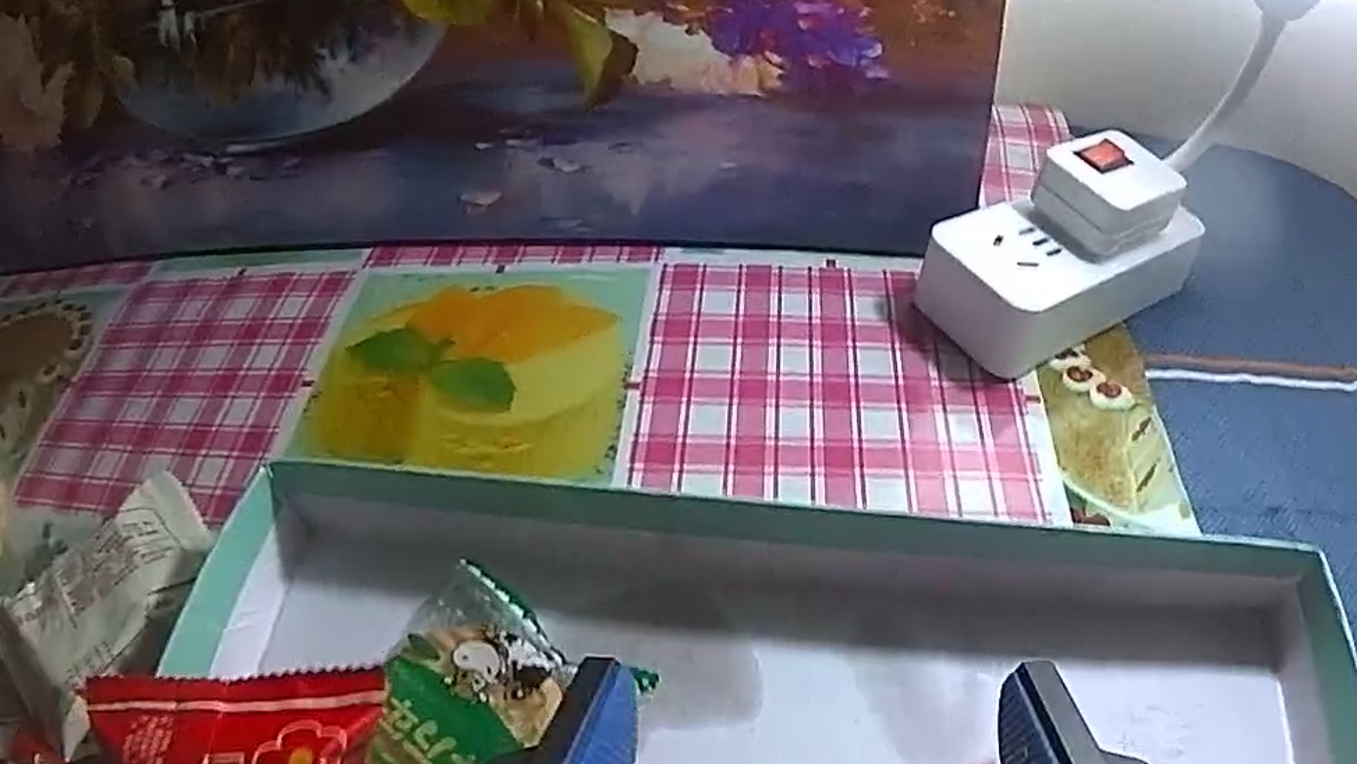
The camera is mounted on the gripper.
- Judging by the image, how wide do you think the white power strip is, in metres? Digits only.
= 0.052
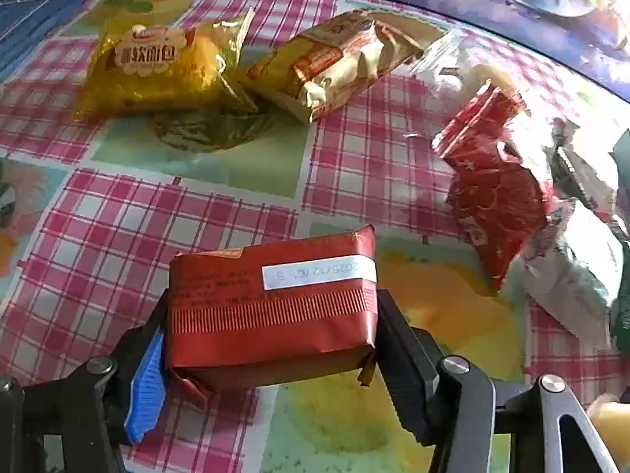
- Judging by the image, how wide do you think the small red packet at <263, 314> is, in metres? Digits only.
= 0.044
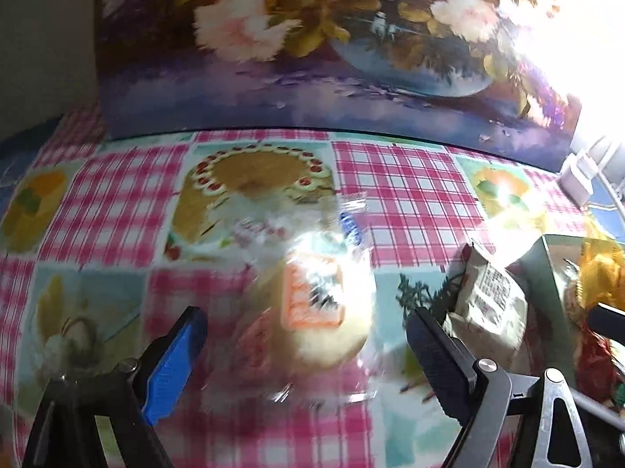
- Judging by the image, how wide do you think the orange label at <312, 295> is, in metres? Digits only.
= 0.023
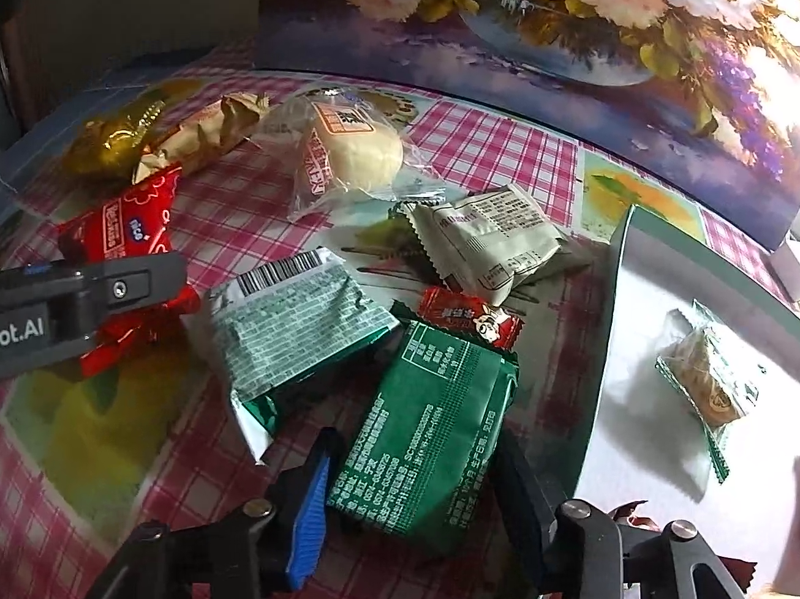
- Judging by the image, how wide do you think the dark green snack at <410, 479> is, in metres? Digits only.
= 0.038
